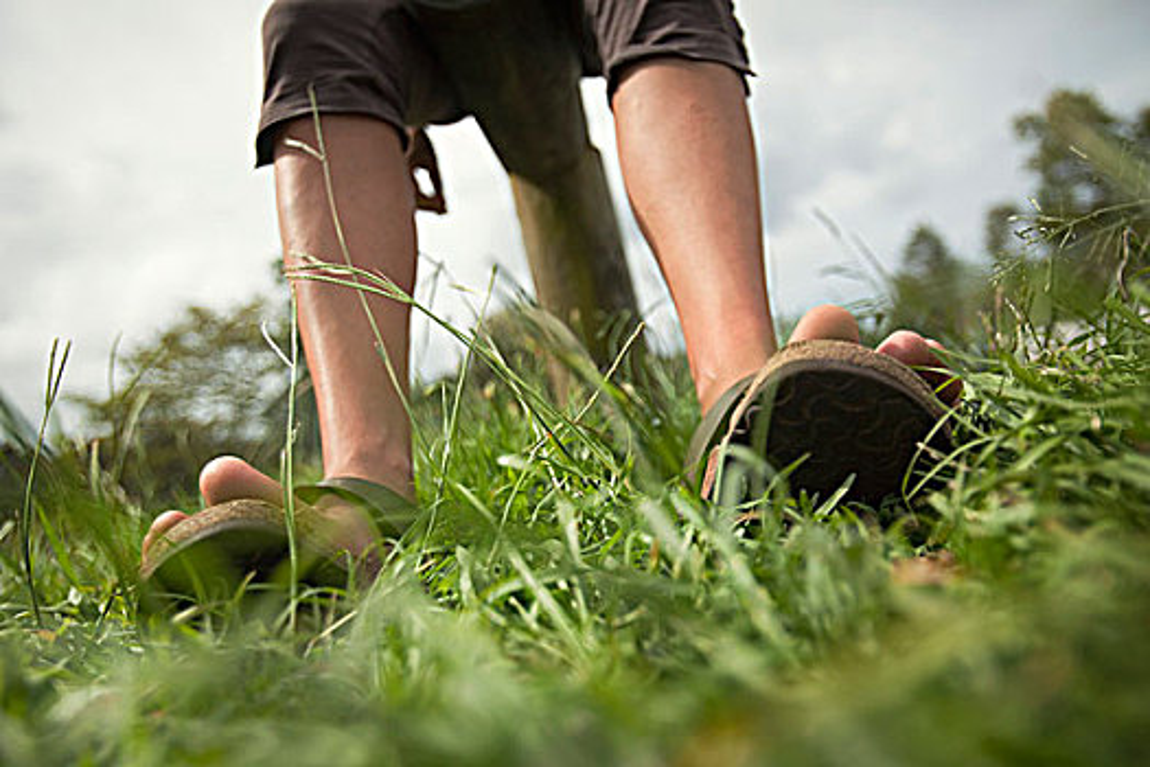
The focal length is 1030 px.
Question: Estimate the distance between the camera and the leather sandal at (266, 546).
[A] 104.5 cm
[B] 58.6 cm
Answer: [B] 58.6 cm

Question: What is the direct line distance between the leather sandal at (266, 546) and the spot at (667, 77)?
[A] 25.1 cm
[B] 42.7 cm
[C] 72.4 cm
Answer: [B] 42.7 cm

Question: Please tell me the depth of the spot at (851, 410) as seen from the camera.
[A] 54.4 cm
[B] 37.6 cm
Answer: [A] 54.4 cm

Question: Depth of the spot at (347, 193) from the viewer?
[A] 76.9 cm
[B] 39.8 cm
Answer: [A] 76.9 cm

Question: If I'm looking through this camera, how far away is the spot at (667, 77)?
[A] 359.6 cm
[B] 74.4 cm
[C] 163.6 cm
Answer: [B] 74.4 cm

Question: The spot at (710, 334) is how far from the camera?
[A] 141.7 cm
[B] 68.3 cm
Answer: [B] 68.3 cm

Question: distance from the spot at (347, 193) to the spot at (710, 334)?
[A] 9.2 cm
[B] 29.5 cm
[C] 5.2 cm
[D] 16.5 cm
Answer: [B] 29.5 cm

